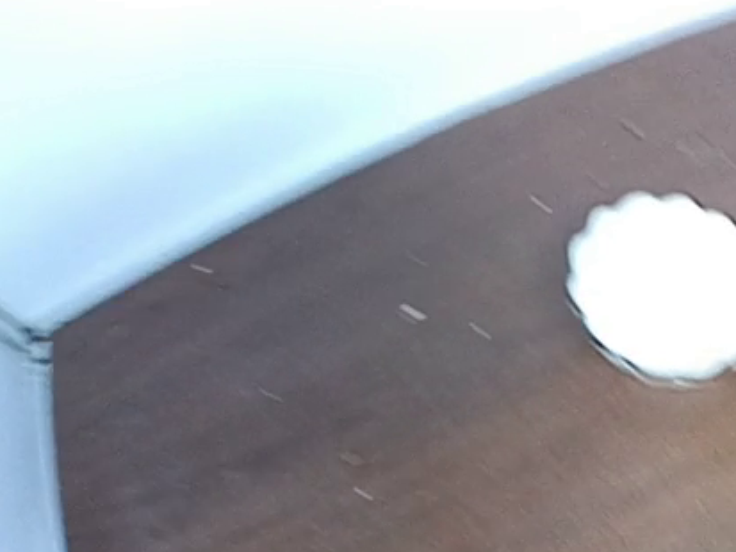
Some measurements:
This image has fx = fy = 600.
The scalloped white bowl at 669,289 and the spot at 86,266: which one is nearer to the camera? the scalloped white bowl at 669,289
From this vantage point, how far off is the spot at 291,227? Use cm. about 54.6cm
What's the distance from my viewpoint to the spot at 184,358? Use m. about 0.504m
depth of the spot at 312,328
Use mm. about 479mm
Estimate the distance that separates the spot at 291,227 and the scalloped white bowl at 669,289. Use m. about 0.329m
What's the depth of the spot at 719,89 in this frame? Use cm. about 48.8cm
